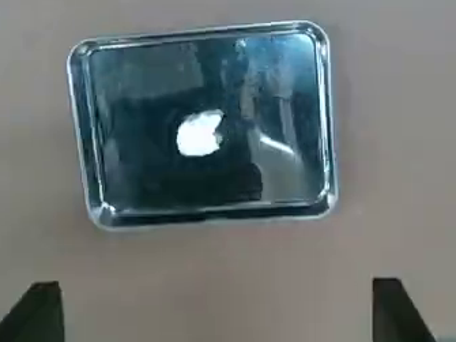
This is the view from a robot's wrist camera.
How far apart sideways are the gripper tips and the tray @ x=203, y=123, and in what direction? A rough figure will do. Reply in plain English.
Something like 42 mm left.

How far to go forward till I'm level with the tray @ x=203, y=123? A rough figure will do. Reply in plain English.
397 mm from the fingertips.

